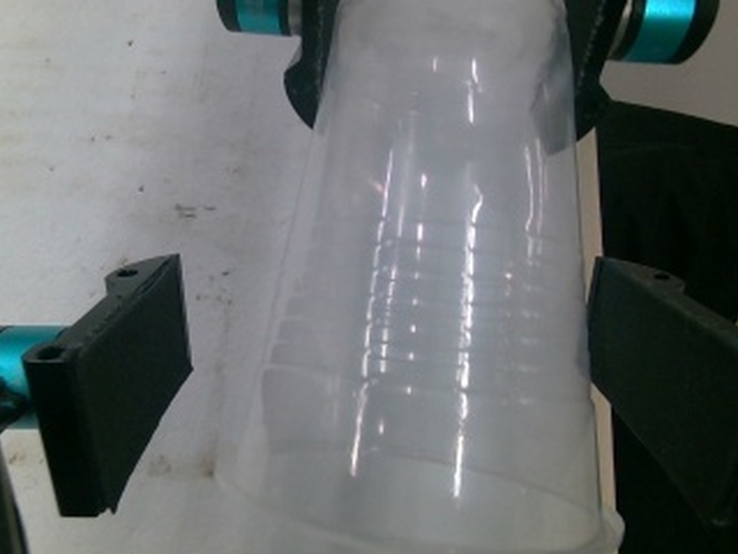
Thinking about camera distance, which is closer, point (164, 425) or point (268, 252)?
point (164, 425)

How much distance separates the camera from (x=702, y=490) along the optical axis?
7.7 cm

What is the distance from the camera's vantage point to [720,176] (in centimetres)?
37.7

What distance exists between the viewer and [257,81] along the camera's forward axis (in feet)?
0.707

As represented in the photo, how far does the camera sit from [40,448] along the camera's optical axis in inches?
6.74

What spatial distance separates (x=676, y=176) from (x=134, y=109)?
1.188ft

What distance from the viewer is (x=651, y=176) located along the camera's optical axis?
1.220 feet

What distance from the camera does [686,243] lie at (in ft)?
1.177

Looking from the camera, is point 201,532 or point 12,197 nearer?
point 201,532

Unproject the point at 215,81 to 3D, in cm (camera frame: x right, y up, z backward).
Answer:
(-6.7, 8.5, -21.3)

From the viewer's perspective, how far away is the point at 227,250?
7.72 inches

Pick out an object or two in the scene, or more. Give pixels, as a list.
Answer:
- cup (427, 347)

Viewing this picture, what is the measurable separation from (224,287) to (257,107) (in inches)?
3.15

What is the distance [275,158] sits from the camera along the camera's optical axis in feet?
0.682

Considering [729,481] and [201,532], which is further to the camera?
[201,532]

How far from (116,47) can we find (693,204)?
0.376m

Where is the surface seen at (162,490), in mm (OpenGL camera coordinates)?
(-73, -76, -172)
